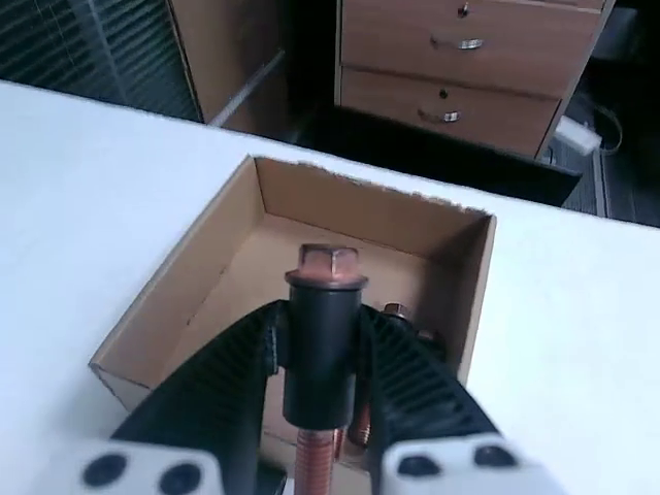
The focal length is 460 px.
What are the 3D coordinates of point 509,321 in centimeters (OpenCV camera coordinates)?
(10.1, 4.3, 27.6)

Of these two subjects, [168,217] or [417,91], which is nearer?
[168,217]

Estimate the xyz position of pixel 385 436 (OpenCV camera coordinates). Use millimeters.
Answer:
(8, 34, 83)

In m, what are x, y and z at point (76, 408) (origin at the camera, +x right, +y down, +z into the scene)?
(-0.132, 0.081, 0.235)

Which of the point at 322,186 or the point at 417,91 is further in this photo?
the point at 417,91

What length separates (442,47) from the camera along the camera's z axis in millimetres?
1001

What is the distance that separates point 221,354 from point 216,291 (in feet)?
0.595

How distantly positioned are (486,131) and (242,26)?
0.685 metres

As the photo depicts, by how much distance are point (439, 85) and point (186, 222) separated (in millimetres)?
894

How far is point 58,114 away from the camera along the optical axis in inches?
15.95

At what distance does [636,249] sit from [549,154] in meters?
1.354

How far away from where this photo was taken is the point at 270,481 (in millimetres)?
202

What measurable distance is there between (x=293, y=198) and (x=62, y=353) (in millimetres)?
159

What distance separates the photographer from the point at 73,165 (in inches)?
14.19

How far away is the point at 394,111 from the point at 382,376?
113.2 cm

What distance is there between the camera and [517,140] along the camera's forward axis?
3.679 ft

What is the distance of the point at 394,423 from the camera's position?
8.6cm

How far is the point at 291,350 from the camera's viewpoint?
0.422 ft

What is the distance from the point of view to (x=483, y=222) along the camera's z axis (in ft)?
0.870

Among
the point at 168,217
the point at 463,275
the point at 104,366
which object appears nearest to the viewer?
the point at 104,366

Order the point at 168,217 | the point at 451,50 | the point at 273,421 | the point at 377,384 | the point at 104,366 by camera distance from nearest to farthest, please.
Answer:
1. the point at 377,384
2. the point at 104,366
3. the point at 273,421
4. the point at 168,217
5. the point at 451,50

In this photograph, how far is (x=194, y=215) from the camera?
1.080 ft

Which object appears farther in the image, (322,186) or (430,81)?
(430,81)
